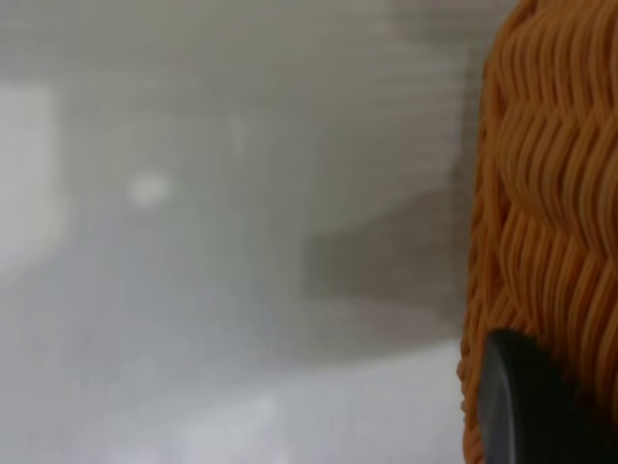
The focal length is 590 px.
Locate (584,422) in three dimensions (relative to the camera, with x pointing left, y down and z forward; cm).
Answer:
(-4.2, 2.9, 9.3)

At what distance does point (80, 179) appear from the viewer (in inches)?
6.62

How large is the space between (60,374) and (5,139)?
0.069 m

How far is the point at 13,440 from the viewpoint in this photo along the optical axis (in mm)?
175

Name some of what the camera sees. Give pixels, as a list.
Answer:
- woven wall (550, 193)

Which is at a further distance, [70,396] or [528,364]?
[70,396]

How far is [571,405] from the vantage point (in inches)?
3.81

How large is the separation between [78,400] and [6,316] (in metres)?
0.033

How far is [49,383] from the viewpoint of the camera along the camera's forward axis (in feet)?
0.578

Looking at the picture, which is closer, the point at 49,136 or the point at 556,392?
the point at 556,392

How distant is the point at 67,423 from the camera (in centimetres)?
18.0

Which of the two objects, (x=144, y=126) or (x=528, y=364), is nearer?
(x=528, y=364)

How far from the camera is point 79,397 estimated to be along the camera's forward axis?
0.180 metres

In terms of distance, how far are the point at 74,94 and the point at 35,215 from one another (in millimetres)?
35

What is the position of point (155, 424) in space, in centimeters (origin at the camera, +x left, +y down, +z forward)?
(5.1, 5.9, 19.0)

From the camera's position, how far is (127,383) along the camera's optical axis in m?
0.184

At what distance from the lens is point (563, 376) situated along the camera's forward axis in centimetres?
10.8
